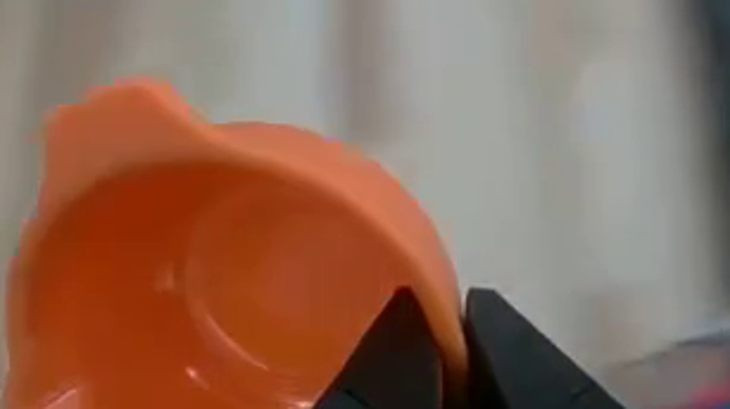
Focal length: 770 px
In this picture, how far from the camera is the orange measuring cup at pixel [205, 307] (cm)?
Approximately 13.5 centimeters.
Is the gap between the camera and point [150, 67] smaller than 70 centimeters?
yes
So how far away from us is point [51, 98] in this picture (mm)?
297 millimeters.
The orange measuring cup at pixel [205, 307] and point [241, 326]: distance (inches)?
approx 0.3 inches
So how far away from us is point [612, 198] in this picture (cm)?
Roughly 38.0 centimeters.
